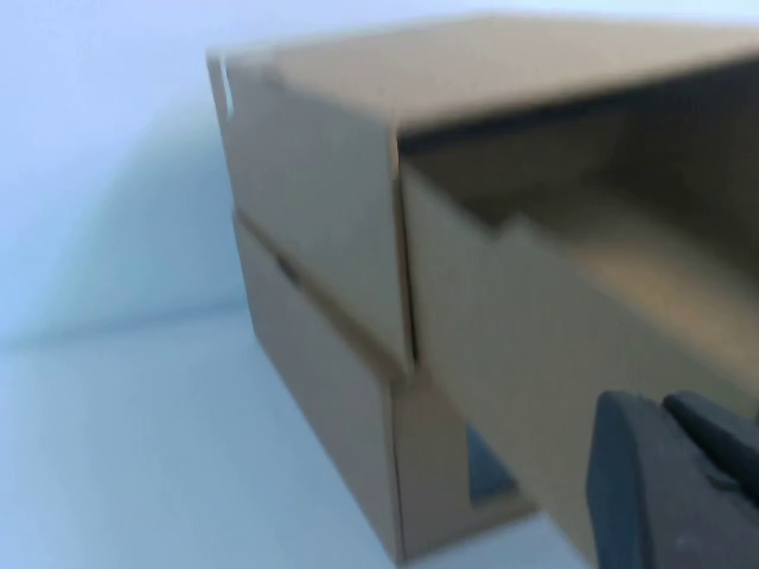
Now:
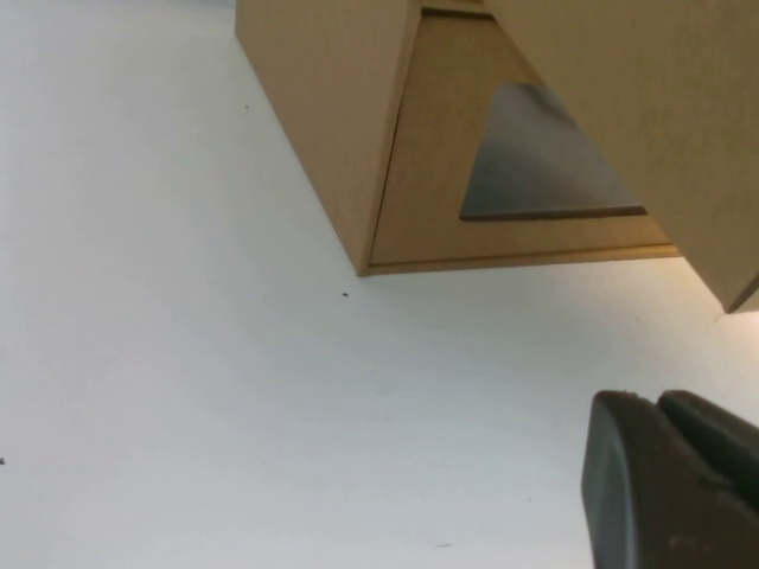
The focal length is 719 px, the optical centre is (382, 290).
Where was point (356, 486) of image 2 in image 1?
out of view
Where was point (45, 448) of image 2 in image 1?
out of view
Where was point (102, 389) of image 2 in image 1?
out of view
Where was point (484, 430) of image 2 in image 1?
out of view
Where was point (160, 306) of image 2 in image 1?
out of view
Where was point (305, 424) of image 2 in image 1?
out of view
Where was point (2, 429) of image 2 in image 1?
out of view
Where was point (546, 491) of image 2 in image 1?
out of view
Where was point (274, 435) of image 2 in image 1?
out of view
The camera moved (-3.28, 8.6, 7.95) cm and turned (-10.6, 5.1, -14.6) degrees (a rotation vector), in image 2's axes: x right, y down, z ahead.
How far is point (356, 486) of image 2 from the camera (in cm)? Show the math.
Same point in image 1: out of view, so can't triangulate
Depth by eye ≈ 25.3 cm
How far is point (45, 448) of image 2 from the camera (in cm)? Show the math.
Same point in image 1: out of view, so can't triangulate
Depth by eye ≈ 24.0 cm
